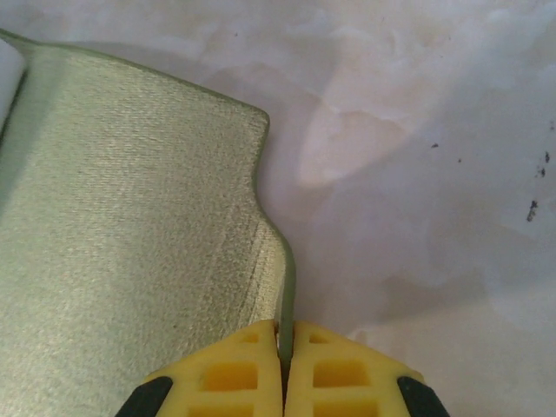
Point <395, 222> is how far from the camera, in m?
0.098 m
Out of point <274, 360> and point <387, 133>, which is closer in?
point <274, 360>
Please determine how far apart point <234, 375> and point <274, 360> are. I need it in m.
0.009 m
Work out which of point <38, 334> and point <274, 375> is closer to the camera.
point <274, 375>
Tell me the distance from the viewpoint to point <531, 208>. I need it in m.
0.097 m
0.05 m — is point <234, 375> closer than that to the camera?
nope
